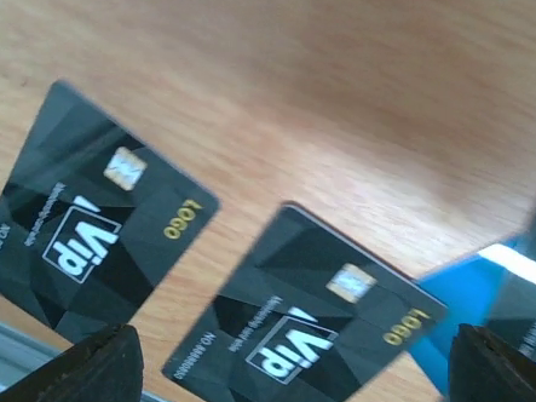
**Question:** Say the move that gets the fingers lined up with the black VIP credit card @ x=94, y=217.
**Answer:** 59 mm left, then 3 mm up.

**Question:** How far to go forward till I'm level with the black VIP credit card @ x=94, y=217?
**Answer:** 48 mm.

